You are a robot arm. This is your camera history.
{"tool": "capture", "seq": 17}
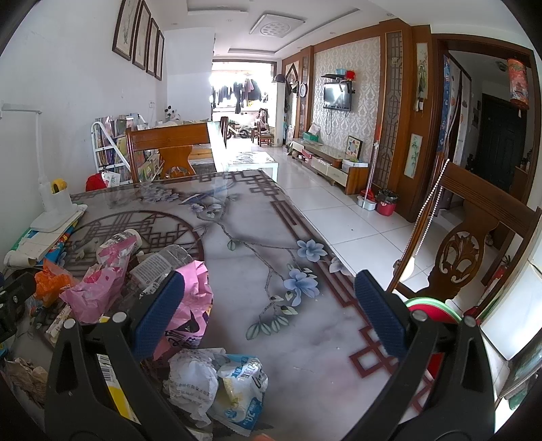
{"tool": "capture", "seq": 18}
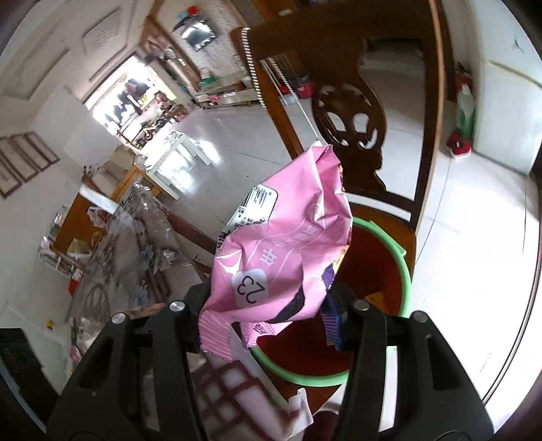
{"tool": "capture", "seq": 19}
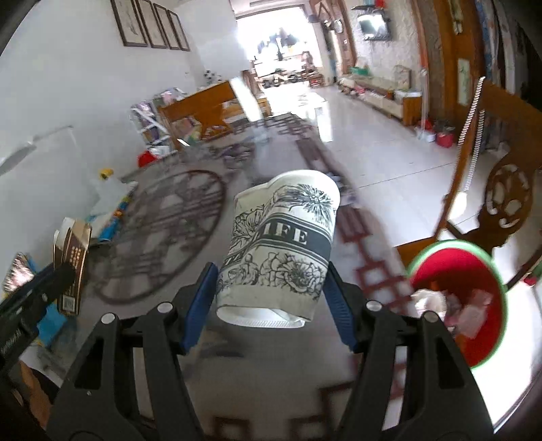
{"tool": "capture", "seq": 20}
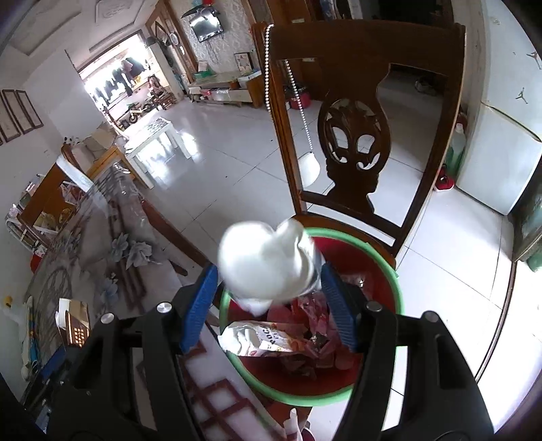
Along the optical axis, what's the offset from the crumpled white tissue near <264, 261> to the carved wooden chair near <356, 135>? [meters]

0.27

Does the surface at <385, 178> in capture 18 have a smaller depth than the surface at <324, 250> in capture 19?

No.

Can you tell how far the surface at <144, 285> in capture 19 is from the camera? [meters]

0.30

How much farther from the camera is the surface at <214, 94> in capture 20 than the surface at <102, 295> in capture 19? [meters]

2.32

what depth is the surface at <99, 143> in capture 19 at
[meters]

0.73

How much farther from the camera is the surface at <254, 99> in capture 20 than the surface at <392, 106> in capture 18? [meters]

0.90

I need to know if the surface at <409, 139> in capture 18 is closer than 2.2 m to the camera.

Yes.

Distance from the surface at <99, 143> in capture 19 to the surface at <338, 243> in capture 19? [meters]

1.11

